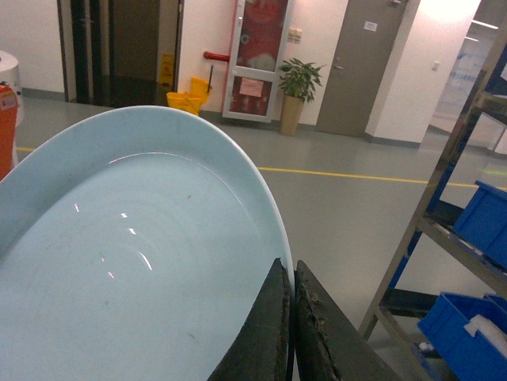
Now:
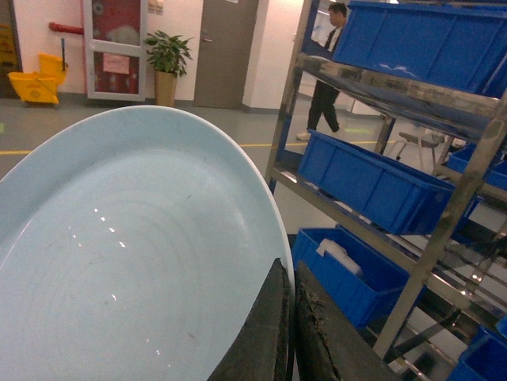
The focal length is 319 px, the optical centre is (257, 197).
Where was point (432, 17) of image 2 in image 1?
out of view
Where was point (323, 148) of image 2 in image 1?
[496, 206]
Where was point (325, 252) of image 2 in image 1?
[478, 332]
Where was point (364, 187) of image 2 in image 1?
out of view
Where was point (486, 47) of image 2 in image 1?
out of view
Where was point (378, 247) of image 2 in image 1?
out of view
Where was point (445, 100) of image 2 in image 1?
out of view
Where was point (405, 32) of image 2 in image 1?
out of view
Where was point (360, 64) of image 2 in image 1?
out of view
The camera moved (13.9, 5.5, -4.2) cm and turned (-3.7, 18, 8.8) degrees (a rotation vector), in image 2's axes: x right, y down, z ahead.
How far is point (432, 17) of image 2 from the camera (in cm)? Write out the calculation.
Match in image 1: out of view, so can't triangulate
Estimated depth ≈ 80.4 cm
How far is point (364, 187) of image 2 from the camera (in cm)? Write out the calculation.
Match in image 1: out of view, so can't triangulate
Estimated depth ≈ 100.5 cm
